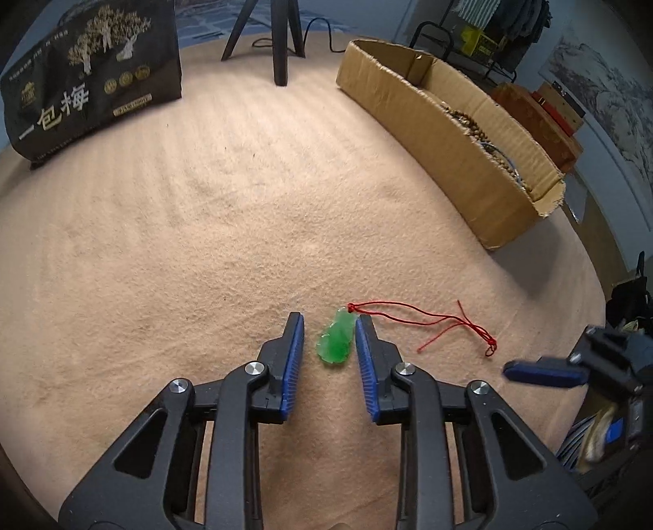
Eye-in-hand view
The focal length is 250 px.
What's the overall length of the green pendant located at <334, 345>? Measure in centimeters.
3 cm
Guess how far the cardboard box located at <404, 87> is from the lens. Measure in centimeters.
17 cm
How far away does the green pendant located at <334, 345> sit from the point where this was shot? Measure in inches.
5 in
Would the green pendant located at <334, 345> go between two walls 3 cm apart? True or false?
true
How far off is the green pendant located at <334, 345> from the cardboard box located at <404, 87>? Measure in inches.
8 in
